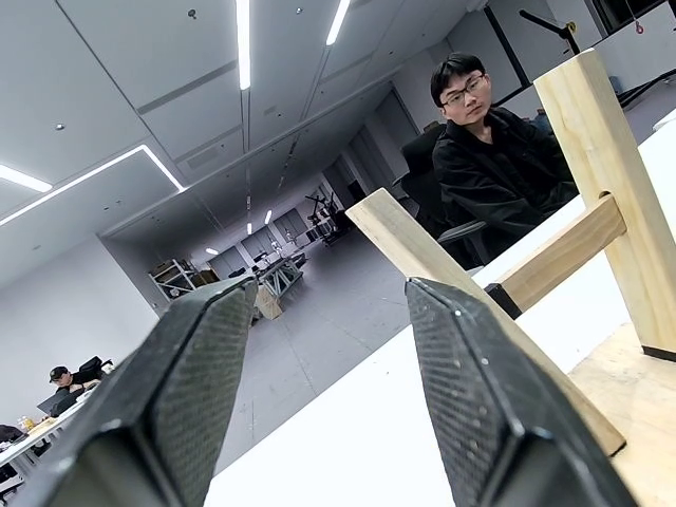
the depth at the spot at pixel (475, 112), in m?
1.217 m
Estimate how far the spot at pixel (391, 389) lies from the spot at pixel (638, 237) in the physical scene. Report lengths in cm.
30.1 cm
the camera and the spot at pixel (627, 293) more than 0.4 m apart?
No
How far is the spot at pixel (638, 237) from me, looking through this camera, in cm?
21.2 cm
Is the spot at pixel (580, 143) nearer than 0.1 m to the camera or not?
No
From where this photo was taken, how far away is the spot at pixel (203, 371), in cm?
6.7 cm
